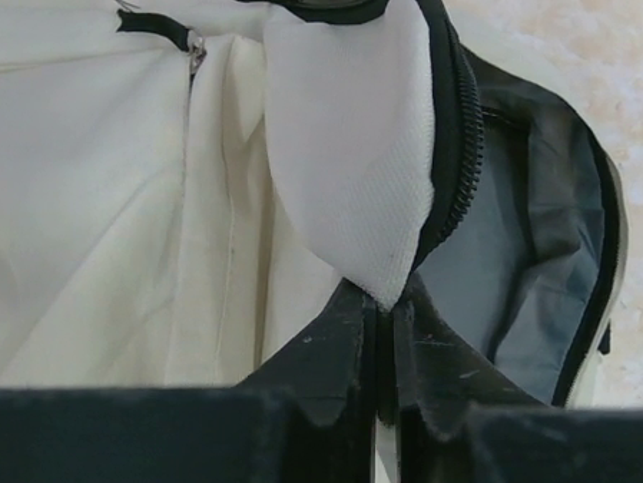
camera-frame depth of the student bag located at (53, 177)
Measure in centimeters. About 26.8 centimeters
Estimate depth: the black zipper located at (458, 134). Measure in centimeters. About 12.1 centimeters
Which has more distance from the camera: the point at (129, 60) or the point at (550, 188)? The point at (550, 188)
